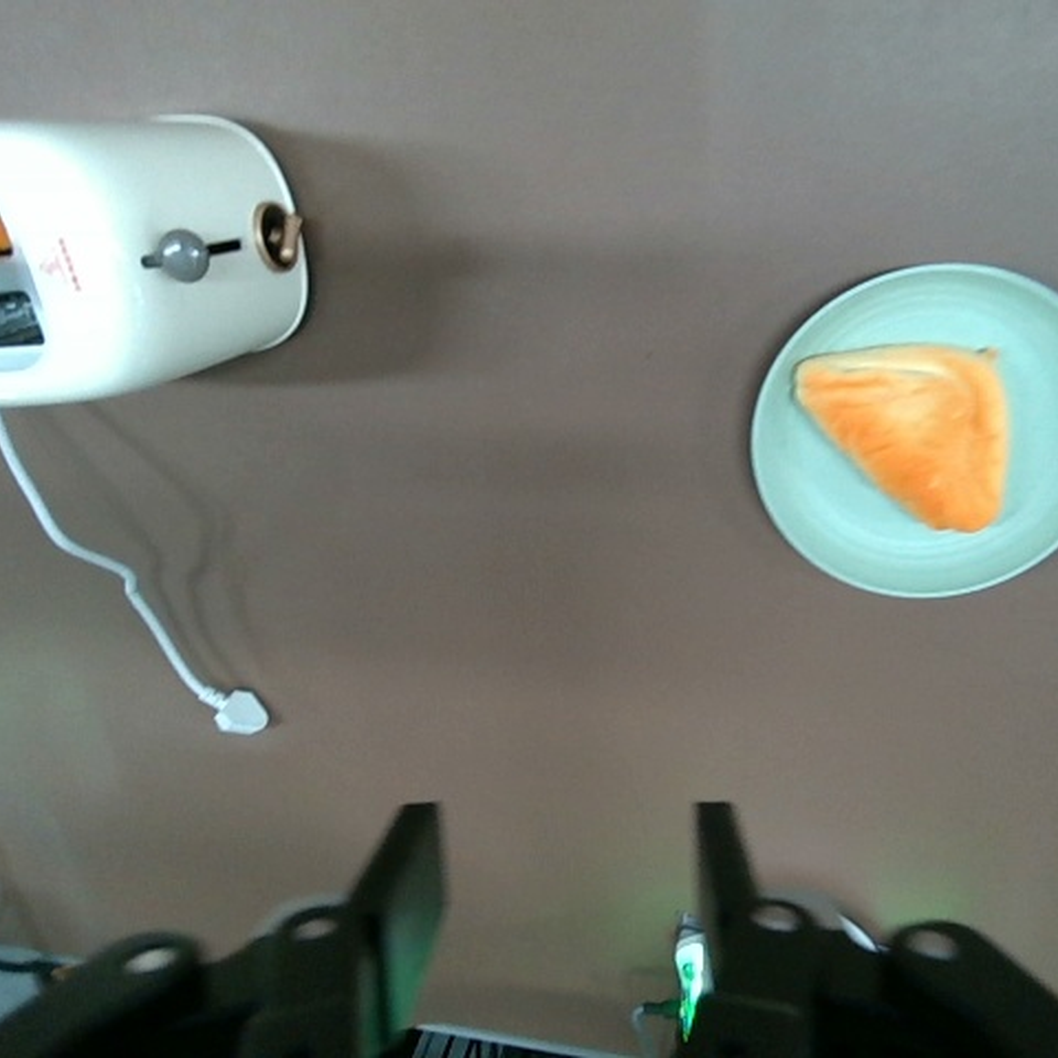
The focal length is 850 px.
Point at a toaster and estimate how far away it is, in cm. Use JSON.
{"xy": [100, 254], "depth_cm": 38.0}
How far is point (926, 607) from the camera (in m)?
0.552
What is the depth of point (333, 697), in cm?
67.8
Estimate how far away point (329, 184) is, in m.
0.506
